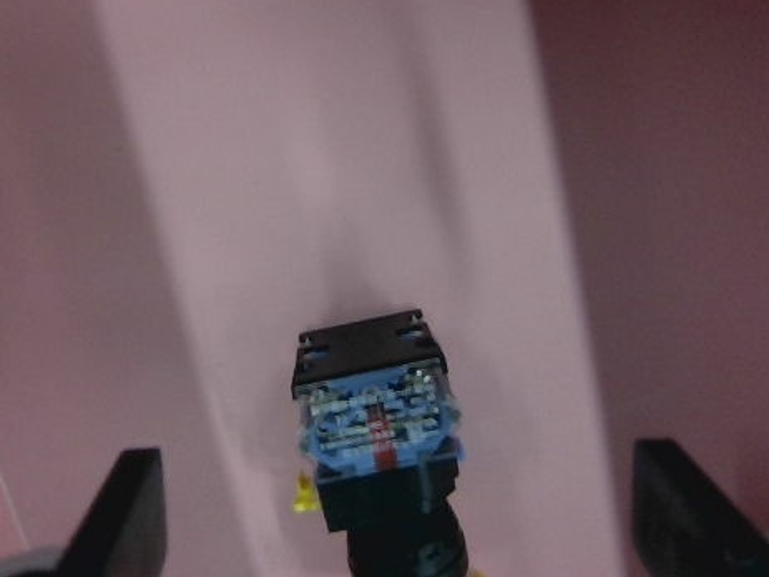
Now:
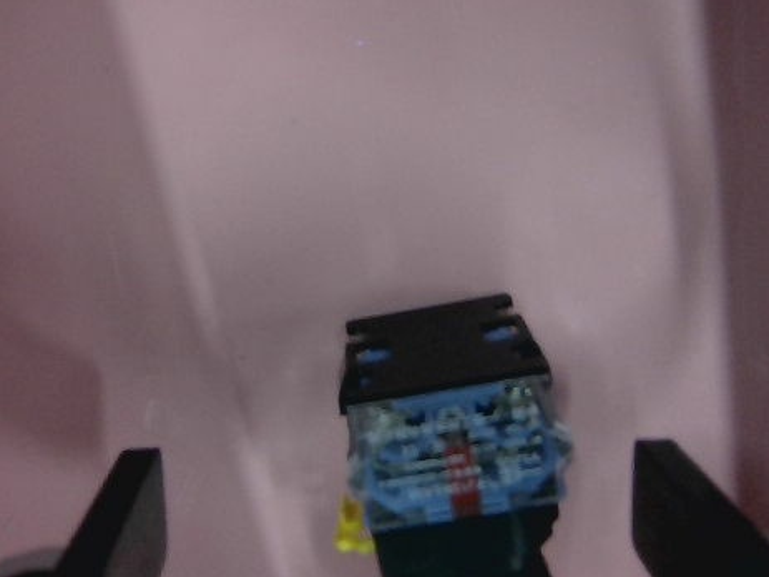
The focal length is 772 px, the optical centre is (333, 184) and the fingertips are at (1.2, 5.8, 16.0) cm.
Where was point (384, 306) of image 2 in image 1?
[328, 322]
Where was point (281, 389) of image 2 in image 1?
[250, 390]
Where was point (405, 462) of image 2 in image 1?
[339, 429]
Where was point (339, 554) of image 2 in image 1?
[296, 516]
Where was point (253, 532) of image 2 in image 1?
[229, 507]
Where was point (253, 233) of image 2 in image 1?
[228, 271]
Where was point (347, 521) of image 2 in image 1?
[302, 489]
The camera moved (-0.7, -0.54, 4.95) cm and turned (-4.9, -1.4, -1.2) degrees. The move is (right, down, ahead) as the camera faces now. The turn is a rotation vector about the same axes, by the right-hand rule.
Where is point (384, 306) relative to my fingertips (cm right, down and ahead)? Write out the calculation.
In image 1: (328, 322)
Lens distortion: small
Corrected for the turn = (328, 322) rotated by (4.9, 1.4, 1.2) degrees = (345, 255)
Disparity in y = 255 − 306 = -51 px
Pixels from centre = 255 − 184 = 71 px
Depth = (focal length × move down − pixels from centre × move ahead) / disparity = (772 × (-0.54) − 71 × 4.95) / (-51) = (-416.88 − 351.45) / (-51) = -768.33 / (-51) = 15.1 cm
Right of the camera = (x − centre x) × depth / focal length = (384 − 333) × 15.1 / 772 = 1.0 cm
Down from the camera = (y − centre y) × depth / focal length = (306 − 184) × 15.1 / 772 = 2.4 cm
Offset = (right, down, depth) − fingertips = (1.0, 2.4, 15.1) − (1.2, 5.8, 16.0) = (-0.2, -3.4, -0.9) cm
Would closing now pinch that exact spot? no
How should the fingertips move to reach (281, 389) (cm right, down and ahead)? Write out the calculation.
In image 1: (250, 390)
Lens distortion: small
Corrected for the turn = (250, 390) rotated by (4.9, 1.4, 1.2) degrees = (267, 319)
Disparity in y = 319 − 389 = -70 px
Pixels from centre = 319 − 184 = 135 px
Depth = (focal length × move down − pixels from centre × move ahead) / disparity = (772 × (-0.54) − 135 × 4.95) / (-70) = (-416.88 − 668.25) / (-70) = -1085.13 / (-70) = 15.5 cm
Right of the camera = (x − centre x) × depth / focal length = (281 − 333) × 15.5 / 772 = -1.0 cm
Down from the camera = (y − centre y) × depth / focal length = (389 − 184) × 15.5 / 772 = 4.1 cm
Offset = (right, down, depth) − fingertips = (-1.0, 4.1, 15.5) − (1.2, 5.8, 16.0) = (-2.2, -1.7, -0.5) cm
Would closing now pinch that exact spot? maybe
